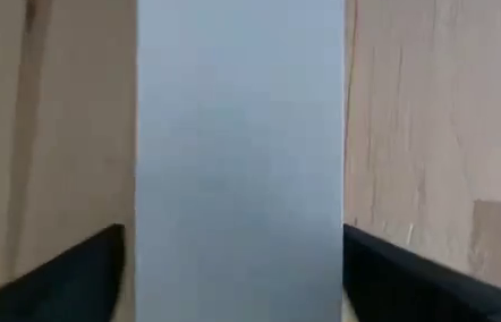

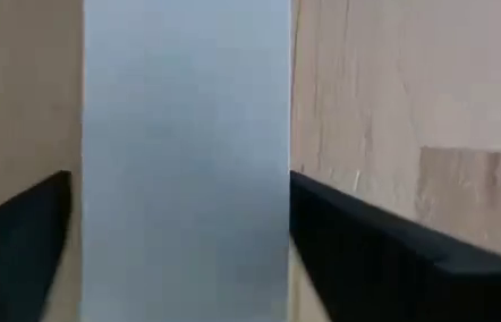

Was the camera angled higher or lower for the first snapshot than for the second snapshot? Higher
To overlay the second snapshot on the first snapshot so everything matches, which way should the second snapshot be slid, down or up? Down
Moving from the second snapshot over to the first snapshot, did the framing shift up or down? Up
